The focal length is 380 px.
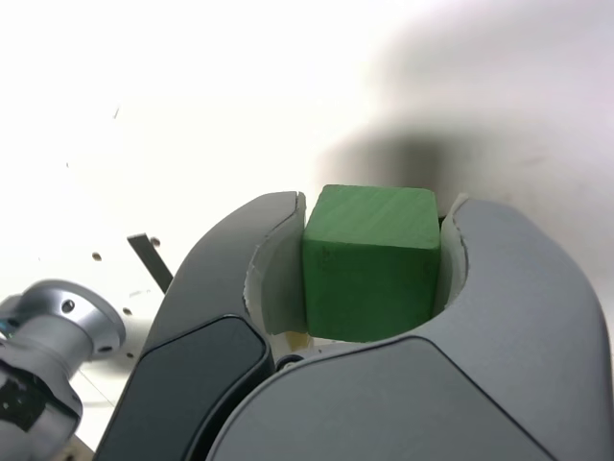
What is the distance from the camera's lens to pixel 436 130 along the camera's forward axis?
233 mm

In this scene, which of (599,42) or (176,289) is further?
(599,42)

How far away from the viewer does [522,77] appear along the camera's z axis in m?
0.210

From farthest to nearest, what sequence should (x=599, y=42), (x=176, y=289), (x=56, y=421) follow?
(x=56, y=421) > (x=599, y=42) > (x=176, y=289)

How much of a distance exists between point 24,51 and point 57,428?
290mm

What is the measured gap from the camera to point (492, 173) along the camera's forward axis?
0.243 metres

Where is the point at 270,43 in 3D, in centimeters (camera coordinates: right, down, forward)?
(-2.0, -11.0, 21.9)

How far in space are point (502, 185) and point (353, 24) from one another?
0.140 meters

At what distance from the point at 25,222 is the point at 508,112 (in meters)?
0.382

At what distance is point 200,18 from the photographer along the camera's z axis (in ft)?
0.709

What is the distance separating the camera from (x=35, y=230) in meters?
0.324

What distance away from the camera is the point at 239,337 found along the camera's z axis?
2.78 inches

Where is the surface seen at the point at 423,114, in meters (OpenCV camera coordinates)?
(0.073, -0.071, 0.229)

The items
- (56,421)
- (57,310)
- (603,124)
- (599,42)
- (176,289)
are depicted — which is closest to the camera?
(176,289)

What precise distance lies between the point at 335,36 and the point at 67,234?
0.273m

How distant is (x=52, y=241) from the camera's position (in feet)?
1.079

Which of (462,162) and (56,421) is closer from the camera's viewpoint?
(462,162)

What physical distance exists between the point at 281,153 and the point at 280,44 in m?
0.067

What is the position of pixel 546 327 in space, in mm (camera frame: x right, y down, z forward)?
(40, 16, 61)

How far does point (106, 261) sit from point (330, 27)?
0.269 meters

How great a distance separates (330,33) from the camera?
0.693ft

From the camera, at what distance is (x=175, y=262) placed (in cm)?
32.3

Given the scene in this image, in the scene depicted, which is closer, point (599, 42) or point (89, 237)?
point (599, 42)
